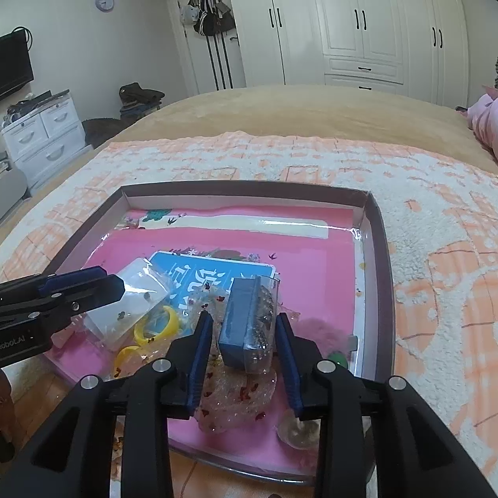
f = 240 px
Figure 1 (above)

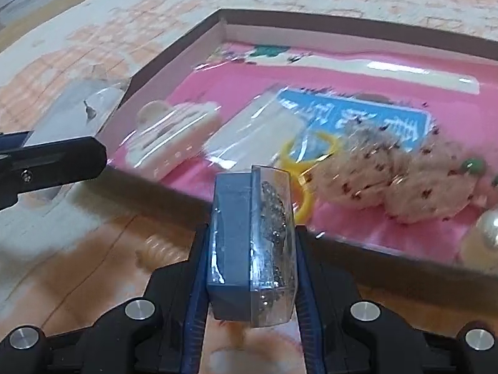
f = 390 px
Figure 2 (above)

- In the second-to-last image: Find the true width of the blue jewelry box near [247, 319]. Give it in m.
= 0.024
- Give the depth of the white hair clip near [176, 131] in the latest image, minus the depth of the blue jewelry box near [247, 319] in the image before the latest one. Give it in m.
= 0.145
